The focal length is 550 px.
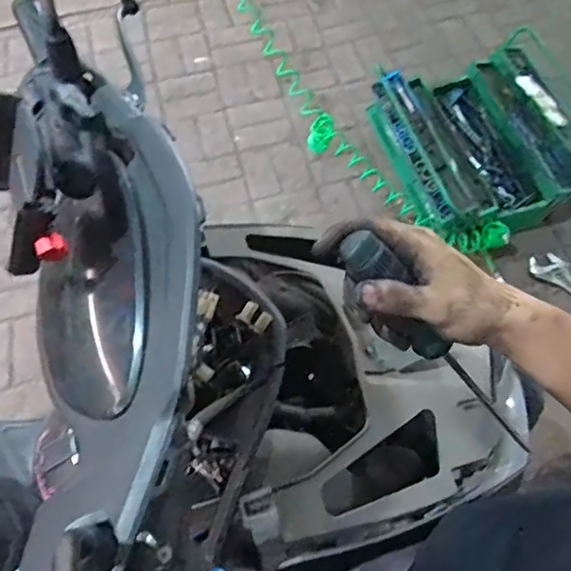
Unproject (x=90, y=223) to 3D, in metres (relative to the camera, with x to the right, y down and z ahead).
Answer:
(-0.135, -0.043, 0.392)

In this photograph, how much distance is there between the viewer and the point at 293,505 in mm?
487

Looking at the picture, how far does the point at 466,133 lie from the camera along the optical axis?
1.712m

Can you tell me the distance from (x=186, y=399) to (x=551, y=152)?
1.409m

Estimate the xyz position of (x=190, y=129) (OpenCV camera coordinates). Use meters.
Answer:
(-0.322, -0.529, 1.919)

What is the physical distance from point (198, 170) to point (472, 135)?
2.908 feet

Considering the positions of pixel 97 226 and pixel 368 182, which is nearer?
pixel 97 226

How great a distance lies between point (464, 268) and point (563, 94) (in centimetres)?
151.5

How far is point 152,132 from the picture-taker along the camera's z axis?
38.0 centimetres

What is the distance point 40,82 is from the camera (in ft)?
1.517

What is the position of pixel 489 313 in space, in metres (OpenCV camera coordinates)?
(0.126, 0.017, 0.335)

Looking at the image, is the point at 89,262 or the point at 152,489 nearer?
the point at 152,489

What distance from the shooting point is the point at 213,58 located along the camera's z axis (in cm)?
208.5

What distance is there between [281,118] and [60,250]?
169.2cm

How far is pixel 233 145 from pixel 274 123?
170 mm

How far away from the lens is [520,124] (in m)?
1.615

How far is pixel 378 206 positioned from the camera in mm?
1704

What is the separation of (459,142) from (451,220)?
0.357m

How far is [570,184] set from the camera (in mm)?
1455

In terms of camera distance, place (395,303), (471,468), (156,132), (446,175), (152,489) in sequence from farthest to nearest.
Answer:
(446,175) > (471,468) > (156,132) > (395,303) > (152,489)

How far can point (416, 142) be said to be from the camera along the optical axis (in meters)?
1.516

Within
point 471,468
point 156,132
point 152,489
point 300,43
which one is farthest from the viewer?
point 300,43

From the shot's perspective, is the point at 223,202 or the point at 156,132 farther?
the point at 223,202
